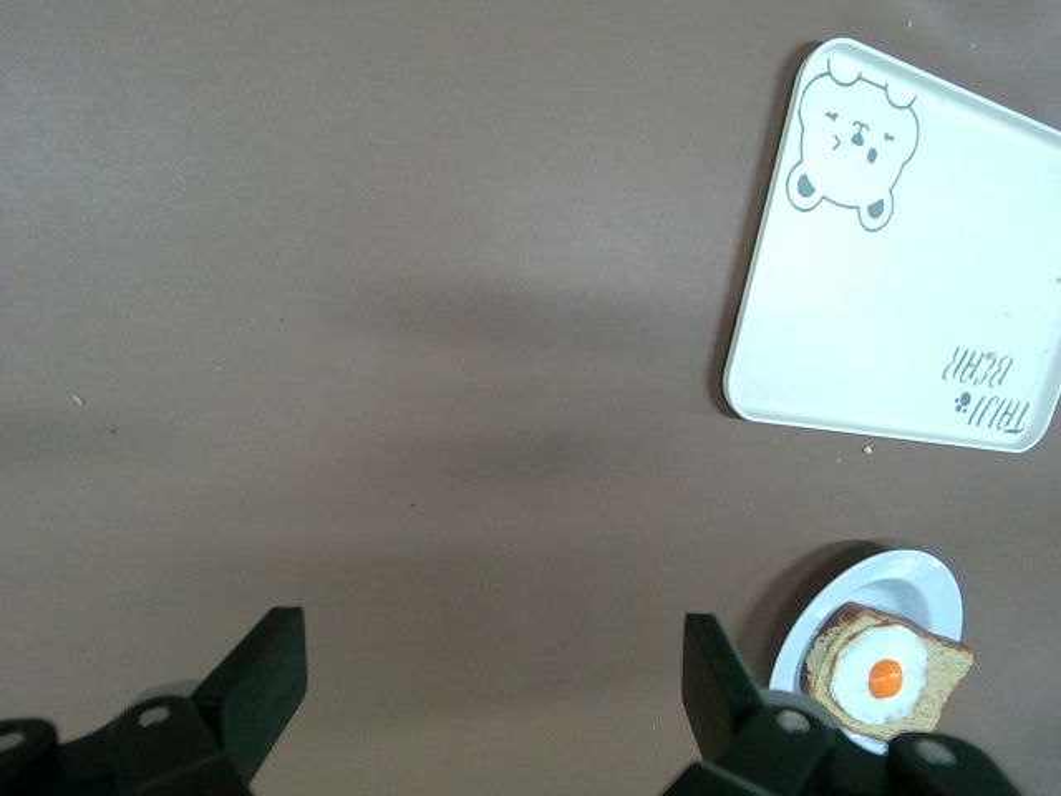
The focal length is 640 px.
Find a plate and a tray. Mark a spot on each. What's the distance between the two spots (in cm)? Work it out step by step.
Plate: at (907, 584), depth ≈ 55.9 cm
Tray: at (901, 310), depth ≈ 51.1 cm
Gap across the image ≈ 23.5 cm
Depth gap = 55.9 − 51.1 = 4.8 cm
Straight-line distance = √(gap across the image² + depth gap²) = √(23.5² + 4.8²) = 24.0 cm
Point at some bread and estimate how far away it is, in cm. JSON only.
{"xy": [846, 629], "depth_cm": 55.3}
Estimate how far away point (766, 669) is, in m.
0.560
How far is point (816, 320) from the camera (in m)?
0.484
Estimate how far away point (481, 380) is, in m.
0.405
